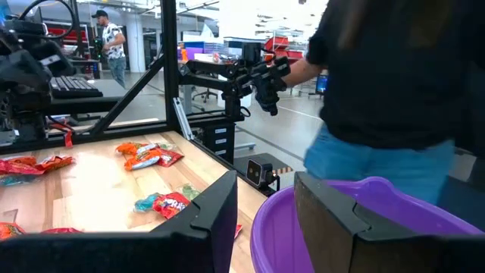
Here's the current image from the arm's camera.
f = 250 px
how much do i slide the jaws over and up or down so they're lined up on the purple cup at [398, 203]
Answer:
0.12 m to the right, 0.07 m down
How much does the wrist need to advance for the fingertips to be even with the purple cup at [398, 203]?
Answer:
0.08 m
